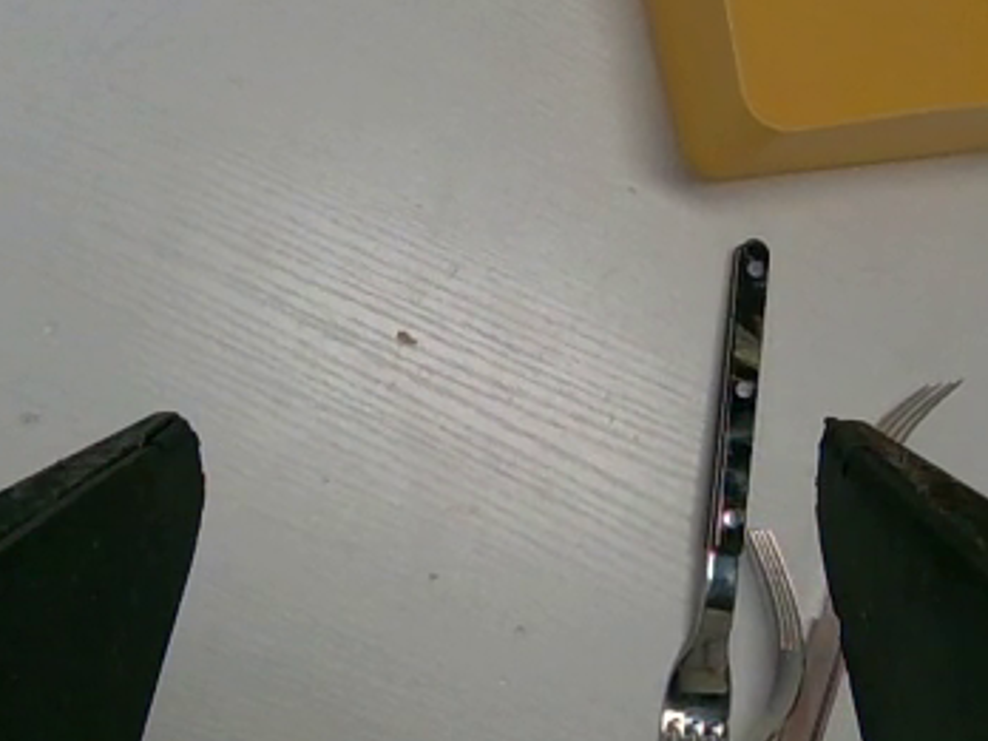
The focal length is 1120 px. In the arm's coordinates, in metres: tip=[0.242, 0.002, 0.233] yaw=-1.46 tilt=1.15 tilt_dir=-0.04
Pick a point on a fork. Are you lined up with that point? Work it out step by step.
Fork: at (722, 535)
Where the gripper would land, going straight down: (321, 529)
Offset right in the picture ≈ 0.136 m
Offset up in the picture ≈ -0.001 m
Picture right, in the arm's axes = (cos(yaw), sin(yaw)) = (cos(-1.46), sin(-1.46)) = (0.111, -0.994)
Picture up, in the arm's axes = (-sin(yaw), cos(yaw)) = (0.994, 0.111)
Move = offset right × picture right + offset up × picture up = 0.136 × (0.111, -0.994) + (-0.001) × (0.994, 0.111) = (0.014, -0.135) m
Goal = tip + move = (0.242, 0.002) + (0.014, -0.135) = (0.256, -0.133) m
Distance to move = √(0.014² + (-0.135)²) = 0.136 m
Lined up (within 0.02 m)? 0.136 ≥ 0.02, so no
